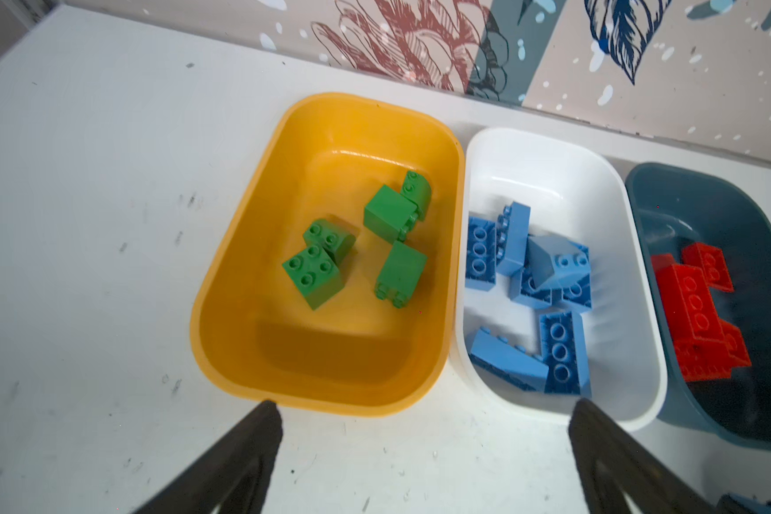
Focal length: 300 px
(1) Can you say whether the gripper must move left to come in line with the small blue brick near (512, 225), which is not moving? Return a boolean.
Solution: false
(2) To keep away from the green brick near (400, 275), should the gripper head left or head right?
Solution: right
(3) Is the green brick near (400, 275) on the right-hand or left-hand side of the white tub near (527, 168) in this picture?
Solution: left
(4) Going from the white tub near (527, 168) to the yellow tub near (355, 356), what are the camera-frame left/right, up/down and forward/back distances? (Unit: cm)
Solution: 17.2 to the left, 16.5 down, 8.9 back
